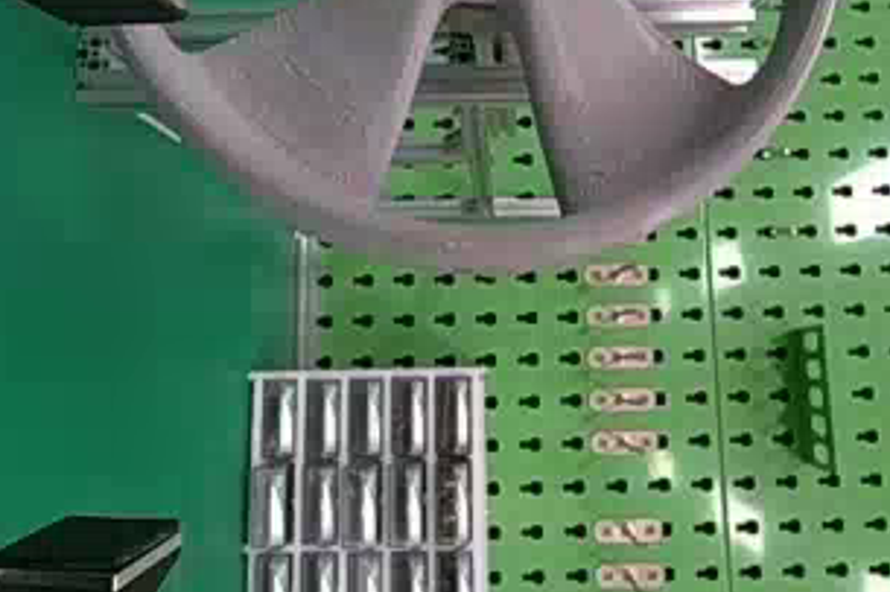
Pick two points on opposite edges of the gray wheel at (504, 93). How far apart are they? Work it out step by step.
Actual span ≈ 23.1 cm
Endpoints: (153, 93), (798, 93)
Apparent span = 798 - 153 = 645 px
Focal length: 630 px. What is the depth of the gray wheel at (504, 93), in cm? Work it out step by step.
Distance from the camera = focal length × actual span / apparent span = 630 × 23.1 / 645 = 22.6 cm
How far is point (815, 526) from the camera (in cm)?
72.4
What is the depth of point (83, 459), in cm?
37.7
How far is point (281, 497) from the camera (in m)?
0.577
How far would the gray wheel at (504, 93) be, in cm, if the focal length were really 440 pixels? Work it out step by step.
Distance from the camera = focal length × actual span / apparent span = 440 × 23.1 / 645 = 15.8 cm
